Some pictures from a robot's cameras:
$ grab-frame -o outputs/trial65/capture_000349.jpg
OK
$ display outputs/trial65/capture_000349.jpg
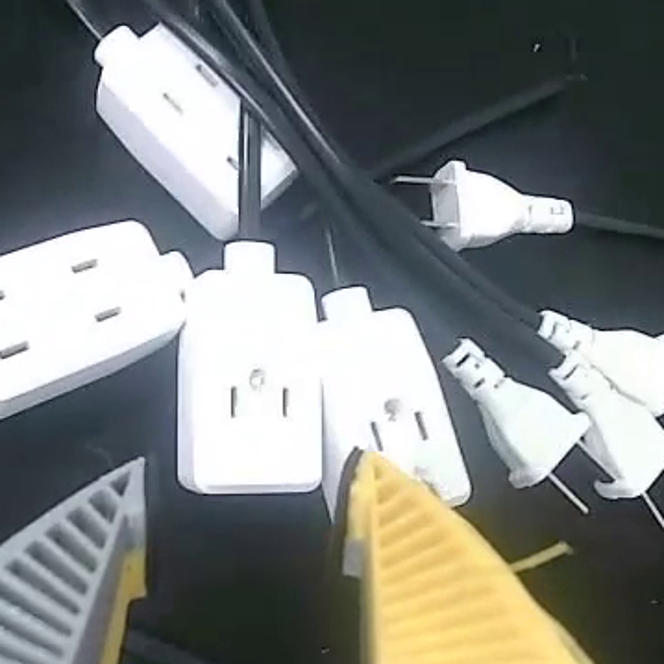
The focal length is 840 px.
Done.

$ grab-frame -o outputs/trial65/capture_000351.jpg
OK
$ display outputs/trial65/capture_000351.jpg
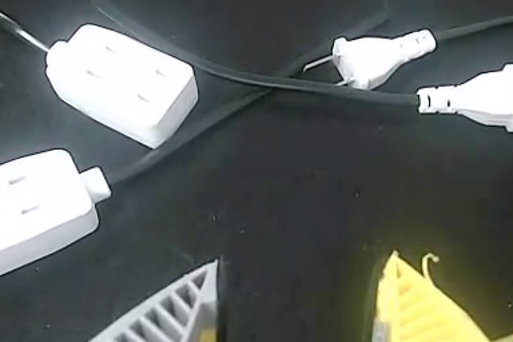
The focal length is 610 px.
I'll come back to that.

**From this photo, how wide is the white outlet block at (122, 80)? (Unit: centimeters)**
3.2 cm

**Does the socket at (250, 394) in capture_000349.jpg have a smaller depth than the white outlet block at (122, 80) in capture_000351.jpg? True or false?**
true

